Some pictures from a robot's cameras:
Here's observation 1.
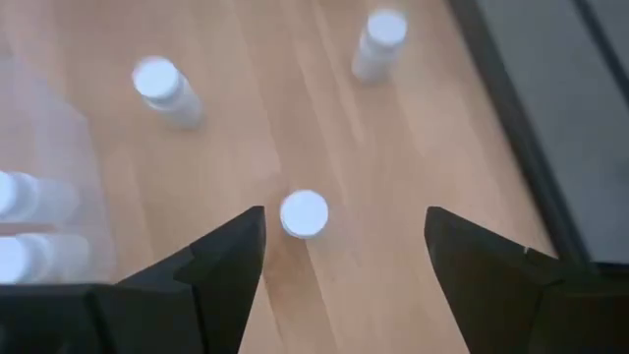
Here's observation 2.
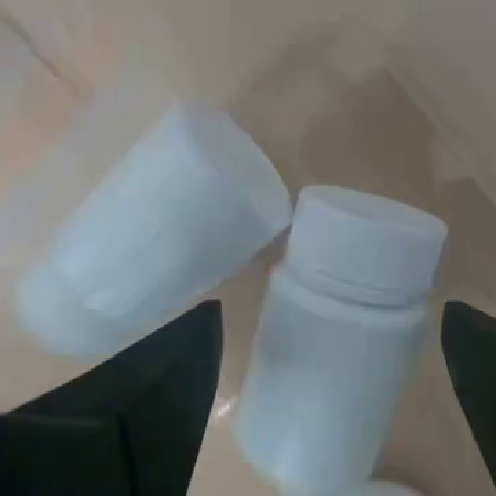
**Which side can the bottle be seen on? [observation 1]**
Left

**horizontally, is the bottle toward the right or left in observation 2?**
Right

